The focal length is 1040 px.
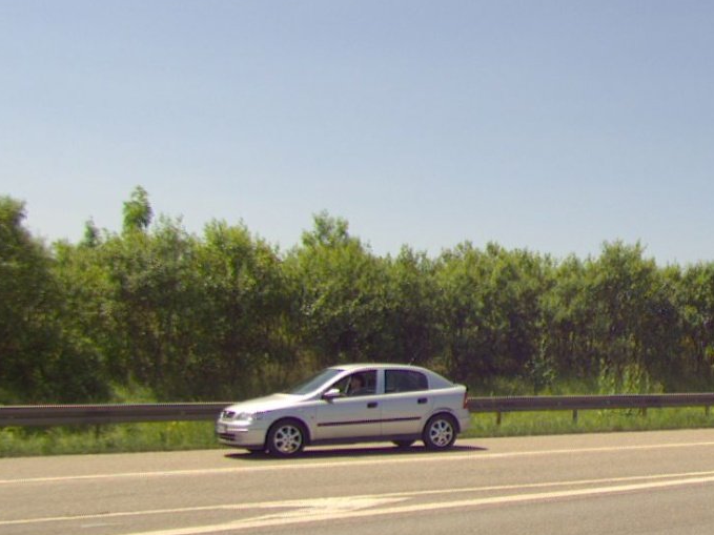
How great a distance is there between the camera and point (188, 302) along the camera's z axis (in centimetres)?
2384

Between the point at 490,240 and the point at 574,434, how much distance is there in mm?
11658

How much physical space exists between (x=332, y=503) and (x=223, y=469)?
4100 millimetres

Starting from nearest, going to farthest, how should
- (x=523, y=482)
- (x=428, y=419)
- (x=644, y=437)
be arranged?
1. (x=523, y=482)
2. (x=428, y=419)
3. (x=644, y=437)

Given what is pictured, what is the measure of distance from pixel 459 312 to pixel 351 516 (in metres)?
17.1

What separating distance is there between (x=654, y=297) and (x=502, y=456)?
47.2ft

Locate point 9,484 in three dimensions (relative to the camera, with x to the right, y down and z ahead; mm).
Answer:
(-4005, 2502, 13307)

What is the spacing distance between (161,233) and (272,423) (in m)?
8.55

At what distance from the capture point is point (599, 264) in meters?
28.4

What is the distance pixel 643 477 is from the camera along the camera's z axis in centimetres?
1258

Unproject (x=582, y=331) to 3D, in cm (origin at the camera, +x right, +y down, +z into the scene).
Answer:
(602, 163, 2755)

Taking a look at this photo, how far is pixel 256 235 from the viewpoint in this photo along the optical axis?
25365 millimetres

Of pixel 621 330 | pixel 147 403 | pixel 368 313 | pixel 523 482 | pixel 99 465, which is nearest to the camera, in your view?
pixel 523 482

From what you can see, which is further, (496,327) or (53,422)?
(496,327)

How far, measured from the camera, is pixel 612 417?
74.5ft

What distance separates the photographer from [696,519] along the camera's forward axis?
9.06 metres

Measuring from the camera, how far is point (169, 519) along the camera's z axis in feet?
32.9

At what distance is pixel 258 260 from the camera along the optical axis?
2471cm

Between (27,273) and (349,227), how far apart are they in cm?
862

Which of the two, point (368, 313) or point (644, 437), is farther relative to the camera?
point (368, 313)

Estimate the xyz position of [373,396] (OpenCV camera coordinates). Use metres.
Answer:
(0.31, 2.00, 16.98)

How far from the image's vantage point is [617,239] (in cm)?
2887

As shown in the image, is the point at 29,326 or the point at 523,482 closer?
the point at 523,482
